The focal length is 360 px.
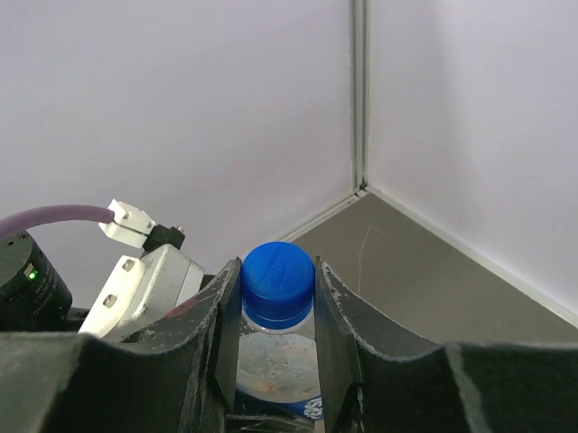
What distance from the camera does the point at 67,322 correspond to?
0.679ft

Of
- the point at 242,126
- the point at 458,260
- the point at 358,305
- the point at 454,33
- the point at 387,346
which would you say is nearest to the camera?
the point at 387,346

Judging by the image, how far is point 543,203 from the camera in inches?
23.61

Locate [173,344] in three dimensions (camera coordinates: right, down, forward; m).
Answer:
(-0.022, 0.024, 0.068)

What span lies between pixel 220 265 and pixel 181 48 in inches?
19.61

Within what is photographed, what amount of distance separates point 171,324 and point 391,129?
81.4 centimetres

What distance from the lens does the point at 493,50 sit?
1.797ft

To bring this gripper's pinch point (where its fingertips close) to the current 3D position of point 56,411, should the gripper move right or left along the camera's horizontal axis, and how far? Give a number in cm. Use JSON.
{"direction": "left", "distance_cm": 1.6}

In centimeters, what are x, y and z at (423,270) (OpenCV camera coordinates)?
(28.5, 10.8, 75.0)

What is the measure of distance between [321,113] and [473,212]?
0.39 metres

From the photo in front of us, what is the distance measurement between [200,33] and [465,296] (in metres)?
0.68

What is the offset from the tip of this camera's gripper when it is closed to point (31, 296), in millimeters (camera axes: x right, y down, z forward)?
(-131, 20, 34)

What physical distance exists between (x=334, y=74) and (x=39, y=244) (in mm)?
653

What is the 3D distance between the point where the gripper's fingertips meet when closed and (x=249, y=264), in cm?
1.9

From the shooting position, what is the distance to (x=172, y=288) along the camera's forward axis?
0.505ft

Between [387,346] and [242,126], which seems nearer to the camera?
[387,346]

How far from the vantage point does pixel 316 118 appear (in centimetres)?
80.2

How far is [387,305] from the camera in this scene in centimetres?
70.1

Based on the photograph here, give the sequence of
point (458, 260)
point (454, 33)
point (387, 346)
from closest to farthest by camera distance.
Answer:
point (387, 346) < point (454, 33) < point (458, 260)

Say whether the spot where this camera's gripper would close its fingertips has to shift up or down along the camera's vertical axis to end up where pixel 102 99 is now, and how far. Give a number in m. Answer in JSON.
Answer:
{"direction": "up", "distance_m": 0.202}

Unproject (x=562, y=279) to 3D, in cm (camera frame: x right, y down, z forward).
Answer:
(49.7, 10.9, 63.6)

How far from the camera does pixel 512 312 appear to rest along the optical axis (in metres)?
0.66

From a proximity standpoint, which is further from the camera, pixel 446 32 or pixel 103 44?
pixel 446 32

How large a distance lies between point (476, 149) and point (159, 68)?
57.6 cm

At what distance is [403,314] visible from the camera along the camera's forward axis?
0.68 meters

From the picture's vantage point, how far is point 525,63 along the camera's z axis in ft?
1.71

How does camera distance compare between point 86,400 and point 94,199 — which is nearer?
point 86,400
